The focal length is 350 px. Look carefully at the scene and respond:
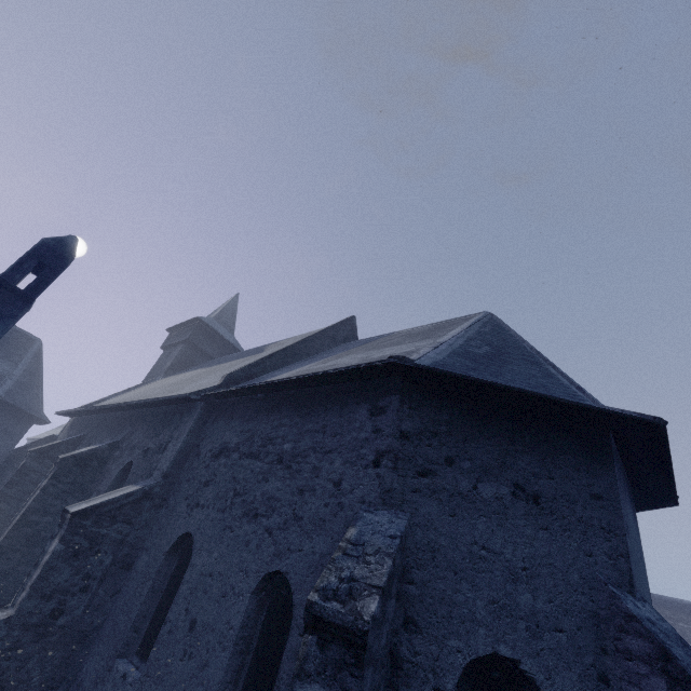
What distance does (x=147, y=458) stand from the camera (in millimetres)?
9312

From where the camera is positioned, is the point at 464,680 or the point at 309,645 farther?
the point at 464,680

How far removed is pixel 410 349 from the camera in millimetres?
7406

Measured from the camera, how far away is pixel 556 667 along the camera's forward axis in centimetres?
391

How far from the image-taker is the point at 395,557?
13.0ft

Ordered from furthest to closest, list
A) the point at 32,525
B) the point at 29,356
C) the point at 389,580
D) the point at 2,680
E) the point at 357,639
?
the point at 29,356, the point at 32,525, the point at 2,680, the point at 389,580, the point at 357,639

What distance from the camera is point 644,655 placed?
3.71 metres

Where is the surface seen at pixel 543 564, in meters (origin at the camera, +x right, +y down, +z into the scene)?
(2.56, 2.82, 4.46)

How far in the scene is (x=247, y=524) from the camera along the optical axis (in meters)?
6.09

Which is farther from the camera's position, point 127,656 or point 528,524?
point 127,656

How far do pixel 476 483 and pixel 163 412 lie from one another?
9278 millimetres

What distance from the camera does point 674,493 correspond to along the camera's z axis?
6504 mm

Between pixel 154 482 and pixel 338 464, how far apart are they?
522cm

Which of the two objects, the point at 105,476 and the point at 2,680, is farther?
the point at 105,476

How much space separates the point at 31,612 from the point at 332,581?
6513mm

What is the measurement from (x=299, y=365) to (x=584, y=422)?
7390 mm

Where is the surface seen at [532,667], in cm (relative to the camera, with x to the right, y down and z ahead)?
(212, 364, 391)

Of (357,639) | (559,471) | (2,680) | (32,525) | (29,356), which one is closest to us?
(357,639)

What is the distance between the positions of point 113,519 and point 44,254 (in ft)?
39.4

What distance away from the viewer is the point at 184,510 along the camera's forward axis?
7504 mm

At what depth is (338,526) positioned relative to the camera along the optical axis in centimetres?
496

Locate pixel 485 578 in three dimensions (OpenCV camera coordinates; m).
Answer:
(1.76, 2.94, 4.36)

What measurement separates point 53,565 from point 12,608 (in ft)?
2.74
